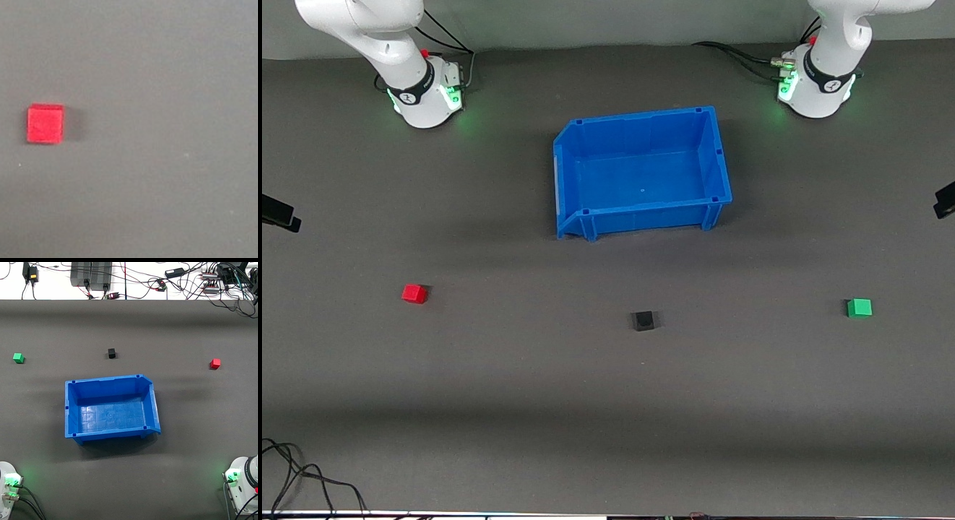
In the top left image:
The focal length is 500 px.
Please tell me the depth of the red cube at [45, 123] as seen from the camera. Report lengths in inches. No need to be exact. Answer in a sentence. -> It's 21 inches away.
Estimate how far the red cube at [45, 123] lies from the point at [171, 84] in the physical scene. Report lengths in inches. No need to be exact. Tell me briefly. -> About 6 inches apart.
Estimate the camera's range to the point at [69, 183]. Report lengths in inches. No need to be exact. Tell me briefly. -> 22 inches, roughly.
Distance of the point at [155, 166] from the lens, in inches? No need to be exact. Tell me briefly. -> Estimated at 22 inches.
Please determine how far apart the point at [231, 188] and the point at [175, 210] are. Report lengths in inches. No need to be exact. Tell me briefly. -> Looks like 3 inches.
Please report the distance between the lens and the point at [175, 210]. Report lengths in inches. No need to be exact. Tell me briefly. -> 23 inches.
